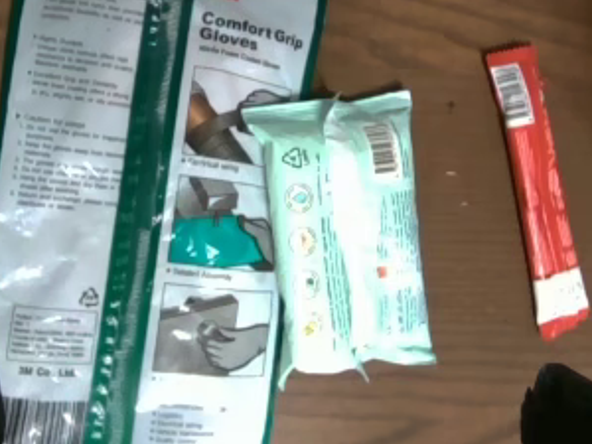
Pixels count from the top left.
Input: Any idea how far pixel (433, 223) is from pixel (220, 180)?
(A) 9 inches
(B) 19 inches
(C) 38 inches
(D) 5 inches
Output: D
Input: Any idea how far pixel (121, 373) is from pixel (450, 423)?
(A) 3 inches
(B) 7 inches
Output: B
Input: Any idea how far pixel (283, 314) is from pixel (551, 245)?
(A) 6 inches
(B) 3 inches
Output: A
